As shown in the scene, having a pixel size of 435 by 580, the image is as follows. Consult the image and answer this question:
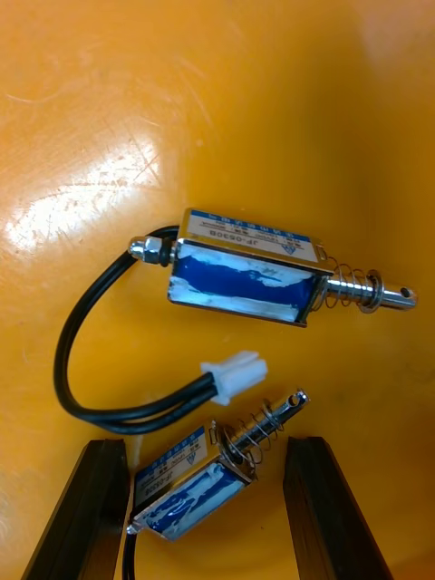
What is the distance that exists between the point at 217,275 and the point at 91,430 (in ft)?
0.198

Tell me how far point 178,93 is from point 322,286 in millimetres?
50

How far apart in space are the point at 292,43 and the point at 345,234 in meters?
0.042

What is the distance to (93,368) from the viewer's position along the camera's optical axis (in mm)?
92

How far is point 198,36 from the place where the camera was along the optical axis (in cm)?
7.2

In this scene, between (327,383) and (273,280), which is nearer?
(273,280)

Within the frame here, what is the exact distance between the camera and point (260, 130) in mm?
77

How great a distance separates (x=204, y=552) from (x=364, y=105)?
13.3 cm

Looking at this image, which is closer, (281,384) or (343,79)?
(343,79)

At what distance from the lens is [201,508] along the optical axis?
0.295 feet

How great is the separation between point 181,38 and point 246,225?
0.040 m

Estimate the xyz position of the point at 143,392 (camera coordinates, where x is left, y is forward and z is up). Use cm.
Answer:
(1.7, 9.4, -3.0)

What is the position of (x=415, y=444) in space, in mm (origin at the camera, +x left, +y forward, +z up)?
(-59, 101, -47)

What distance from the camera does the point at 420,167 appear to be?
0.080m

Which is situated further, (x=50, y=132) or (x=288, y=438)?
(x=288, y=438)

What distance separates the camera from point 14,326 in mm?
88

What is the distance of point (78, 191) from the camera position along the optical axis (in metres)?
0.080

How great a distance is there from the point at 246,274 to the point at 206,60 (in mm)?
45

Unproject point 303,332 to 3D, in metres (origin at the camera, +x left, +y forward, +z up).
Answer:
(-0.024, 0.090, -0.013)

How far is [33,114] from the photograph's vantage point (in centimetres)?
7.5

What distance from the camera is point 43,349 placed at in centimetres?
9.0
